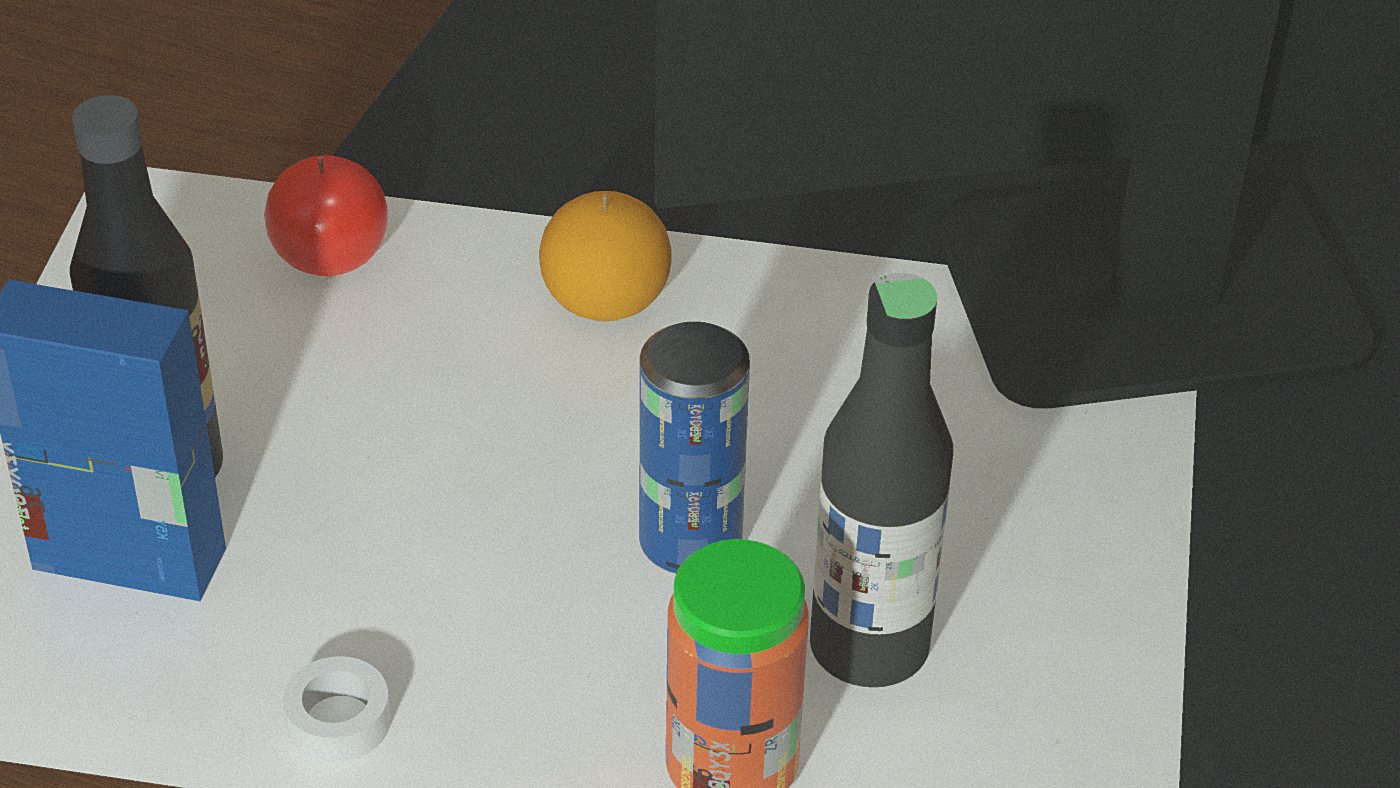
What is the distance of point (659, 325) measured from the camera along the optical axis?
4.831 feet

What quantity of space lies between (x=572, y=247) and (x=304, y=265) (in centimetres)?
15.7

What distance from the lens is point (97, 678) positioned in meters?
1.283

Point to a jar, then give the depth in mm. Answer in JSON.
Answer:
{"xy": [735, 667], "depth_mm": 1153}

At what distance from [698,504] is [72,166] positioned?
1393 millimetres

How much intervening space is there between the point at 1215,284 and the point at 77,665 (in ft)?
2.122

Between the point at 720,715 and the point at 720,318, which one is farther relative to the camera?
the point at 720,318

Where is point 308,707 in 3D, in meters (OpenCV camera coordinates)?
(-0.189, 0.151, 1.268)

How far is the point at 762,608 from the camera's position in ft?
3.778

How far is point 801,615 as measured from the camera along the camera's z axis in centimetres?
116.2

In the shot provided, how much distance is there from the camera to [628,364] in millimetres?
1449

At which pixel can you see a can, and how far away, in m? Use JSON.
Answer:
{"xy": [691, 440], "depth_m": 1.265}

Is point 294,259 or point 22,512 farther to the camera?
point 294,259

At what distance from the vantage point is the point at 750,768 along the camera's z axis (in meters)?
1.203

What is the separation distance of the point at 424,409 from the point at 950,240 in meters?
0.322

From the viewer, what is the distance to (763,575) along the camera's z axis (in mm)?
1165

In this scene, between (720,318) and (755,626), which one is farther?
(720,318)

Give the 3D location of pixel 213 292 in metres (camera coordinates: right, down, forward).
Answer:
(-0.275, -0.057, 1.486)

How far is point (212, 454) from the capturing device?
1.371m
